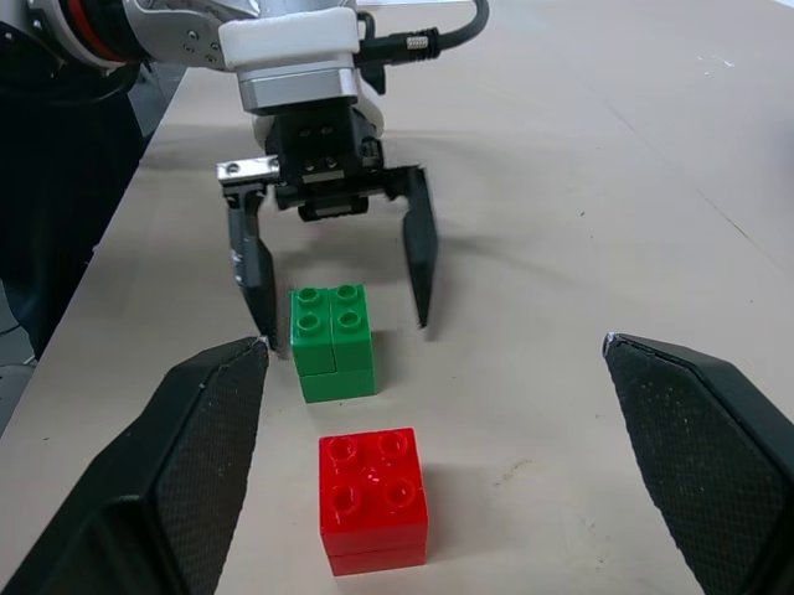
[request] The red cube near <374, 500> — how wide is it in reality (centimetres)?
[reply] 3.0 centimeters.
[request] what is distance of the green cube near <331, 341> to the camera
I need it in centimetres.
[reply] 18.3 centimeters.
[request] how long the red cube near <374, 500> is (centimetres)?
[reply] 4.4 centimeters.
[request] The red cube near <374, 500> is how far from the green cube near <331, 341> (centimetres)?
[reply] 6.3 centimeters.
